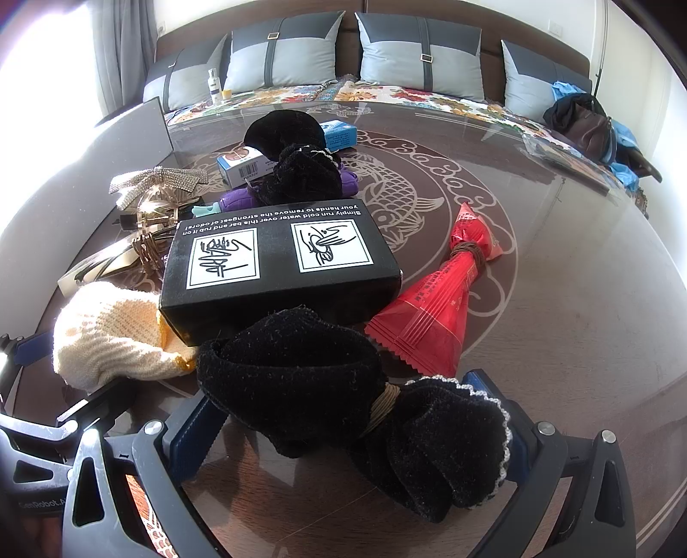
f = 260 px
### is pixel (x=149, y=353) further away than 5 cm from cam
A. Yes
B. No
A

### Depth reading at pixel (x=220, y=159)?
A. 20.6 cm
B. 10.9 cm
A

### Tell me how far it is between pixel (x=380, y=390) and pixel (x=149, y=353).
A. 17.2 cm
B. 10.1 cm
B

